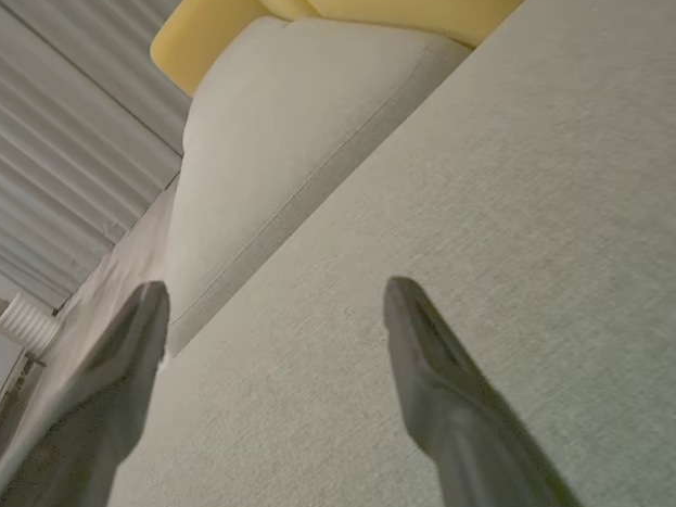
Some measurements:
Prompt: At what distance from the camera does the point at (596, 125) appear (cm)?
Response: about 27.3 cm

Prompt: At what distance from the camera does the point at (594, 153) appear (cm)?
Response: about 26.1 cm

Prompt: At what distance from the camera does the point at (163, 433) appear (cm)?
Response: about 38.5 cm

